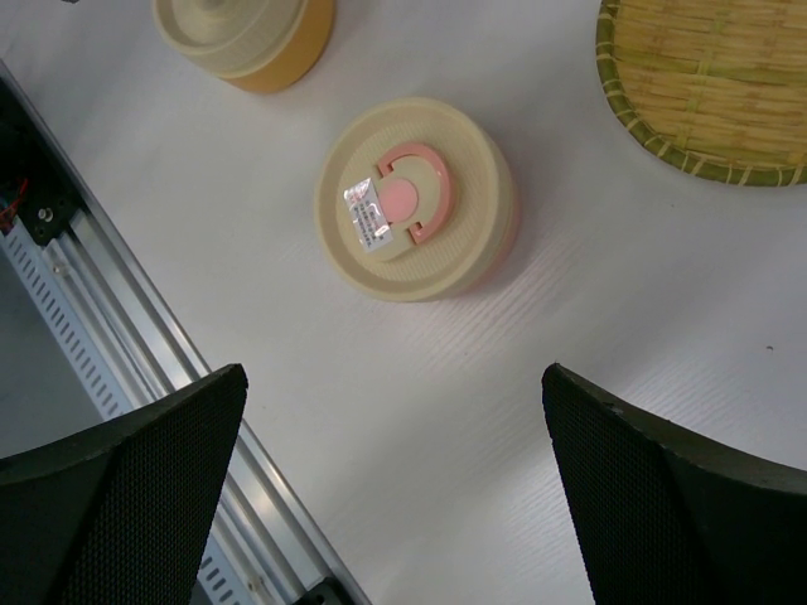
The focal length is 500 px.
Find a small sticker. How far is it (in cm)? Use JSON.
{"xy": [373, 232], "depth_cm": 28.4}
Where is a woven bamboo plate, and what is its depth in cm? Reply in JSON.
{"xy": [704, 76], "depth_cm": 27.0}
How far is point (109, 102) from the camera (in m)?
0.46
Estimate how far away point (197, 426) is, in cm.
11.6
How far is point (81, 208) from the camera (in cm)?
47.6
